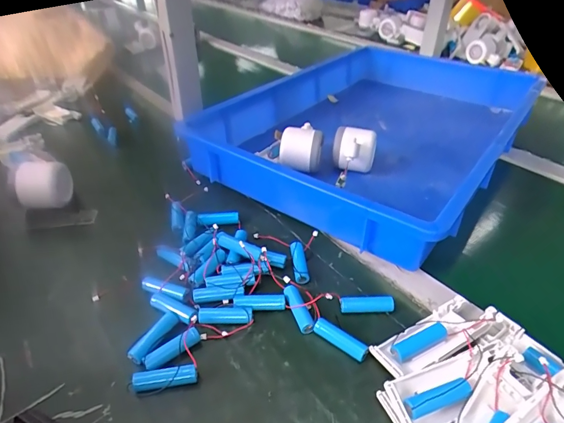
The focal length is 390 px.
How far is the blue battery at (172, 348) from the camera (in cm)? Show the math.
Opposite edges: (145, 366), (198, 332)
True span: about 5.4 cm
Span in pixels = sqrt((198 - 145)^2 + (366 - 332)^2) = 63 px
Distance from the camera = focal length * true span / span in pixels = 390 * 5.4 / 63 = 33.4 cm
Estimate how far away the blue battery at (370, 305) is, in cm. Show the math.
Opposite edges: (340, 304), (394, 304)
True span: about 5.1 cm
Span in pixels = 394 - 340 = 54 px
Distance from the camera = focal length * true span / span in pixels = 390 * 5.1 / 54 = 36.8 cm
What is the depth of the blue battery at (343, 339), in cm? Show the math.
Opposite edges: (315, 322), (365, 355)
True span: about 5.3 cm
Span in pixels = sqrt((365 - 315)^2 + (355 - 322)^2) = 60 px
Distance from the camera = focal length * true span / span in pixels = 390 * 5.3 / 60 = 34.5 cm
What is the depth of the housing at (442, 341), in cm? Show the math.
Opposite edges: (386, 370), (493, 307)
True span: about 10.7 cm
Span in pixels = sqrt((493 - 386)^2 + (370 - 307)^2) = 124 px
Distance from the camera = focal length * true span / span in pixels = 390 * 10.7 / 124 = 33.7 cm
